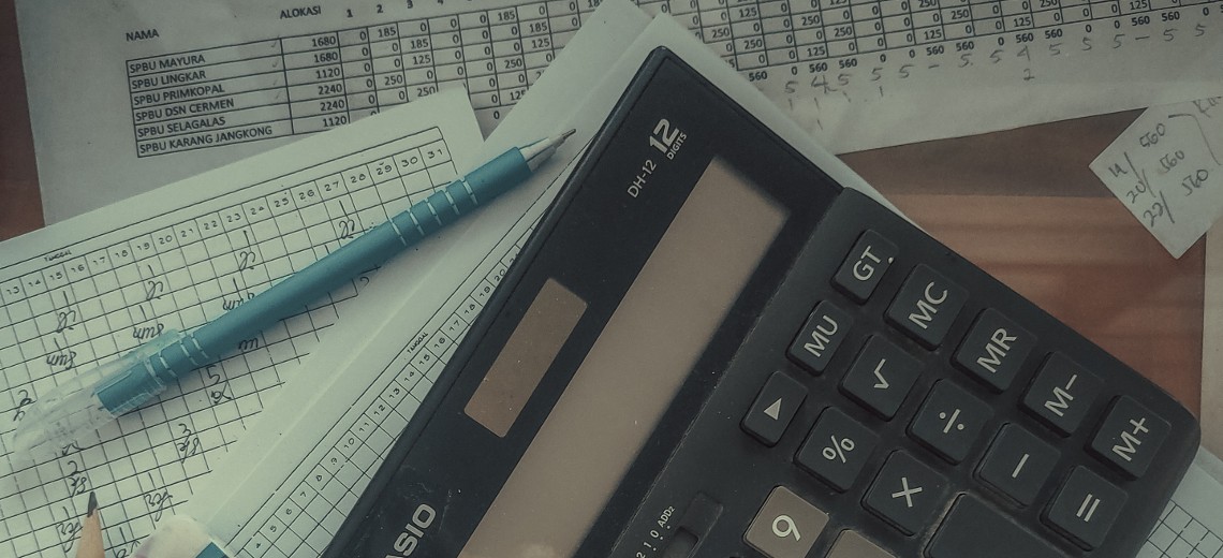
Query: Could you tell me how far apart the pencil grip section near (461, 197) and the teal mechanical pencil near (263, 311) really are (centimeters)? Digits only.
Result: 5.8
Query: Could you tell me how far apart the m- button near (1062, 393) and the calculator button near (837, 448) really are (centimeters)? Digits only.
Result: 4.7
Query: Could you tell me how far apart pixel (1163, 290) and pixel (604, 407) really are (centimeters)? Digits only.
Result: 15.1
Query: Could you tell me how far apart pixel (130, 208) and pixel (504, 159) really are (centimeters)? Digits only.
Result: 10.0
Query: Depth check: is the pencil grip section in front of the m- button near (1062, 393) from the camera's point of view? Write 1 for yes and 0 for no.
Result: 0
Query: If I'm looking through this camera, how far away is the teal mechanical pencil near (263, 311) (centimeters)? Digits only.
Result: 29.3
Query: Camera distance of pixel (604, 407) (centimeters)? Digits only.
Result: 24.7
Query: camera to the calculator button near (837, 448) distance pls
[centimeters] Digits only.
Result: 23.5
